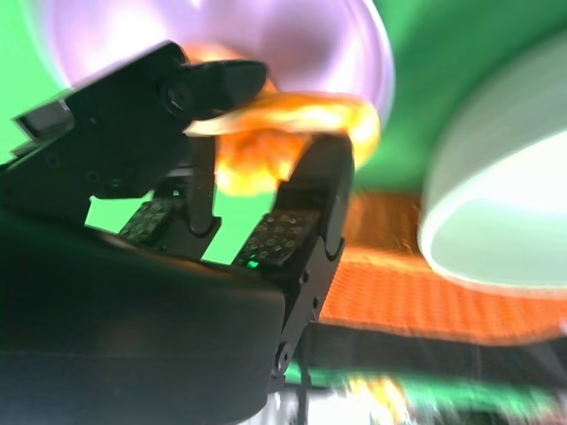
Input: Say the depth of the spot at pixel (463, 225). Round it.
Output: 0.27 m
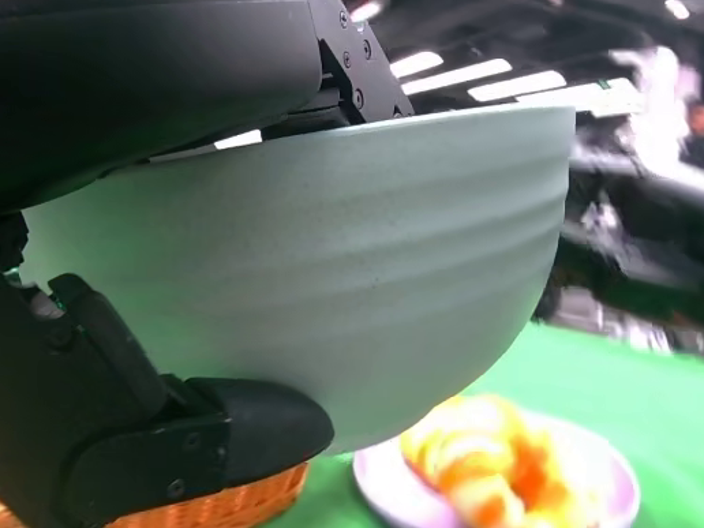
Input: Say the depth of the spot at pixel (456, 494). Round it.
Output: 0.37 m
